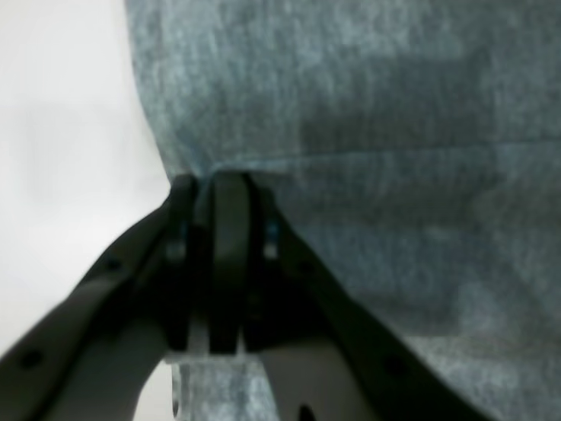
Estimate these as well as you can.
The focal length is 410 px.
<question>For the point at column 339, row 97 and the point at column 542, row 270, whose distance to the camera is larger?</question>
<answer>point at column 542, row 270</answer>
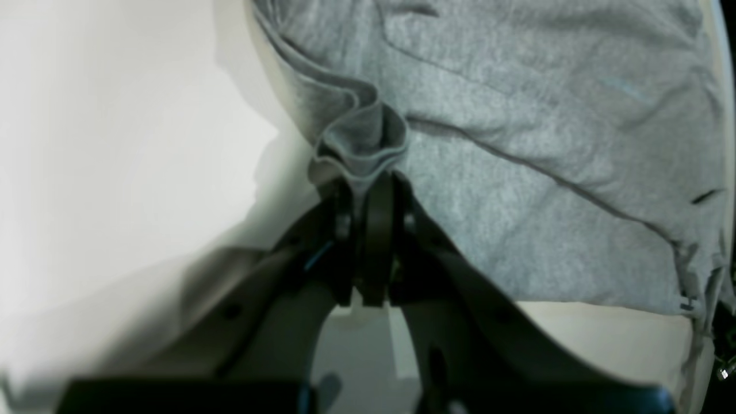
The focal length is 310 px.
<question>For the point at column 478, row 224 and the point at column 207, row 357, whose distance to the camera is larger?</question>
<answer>point at column 478, row 224</answer>
